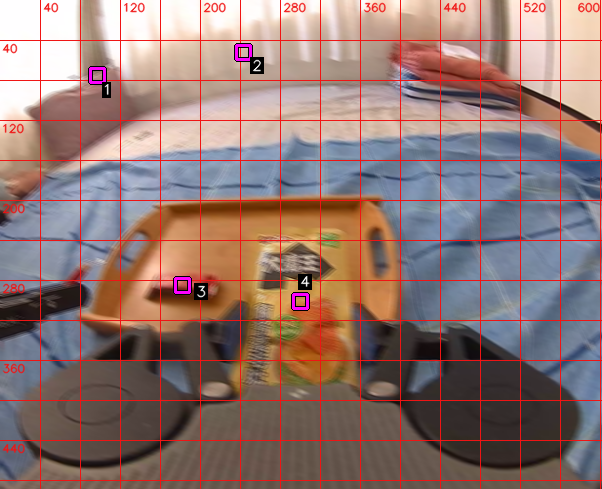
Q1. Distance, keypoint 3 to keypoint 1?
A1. 1605 mm

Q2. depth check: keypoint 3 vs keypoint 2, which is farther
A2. keypoint 2

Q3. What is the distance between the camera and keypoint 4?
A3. 141 mm

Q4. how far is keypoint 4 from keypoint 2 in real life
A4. 1530 mm

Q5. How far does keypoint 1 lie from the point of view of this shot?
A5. 1077 mm

